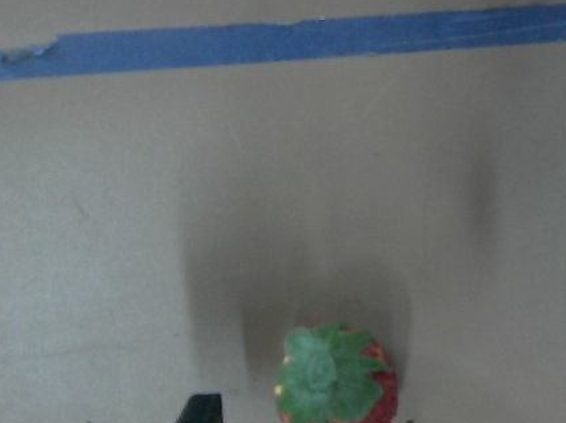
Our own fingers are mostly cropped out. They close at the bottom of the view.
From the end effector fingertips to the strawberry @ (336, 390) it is 25 mm.
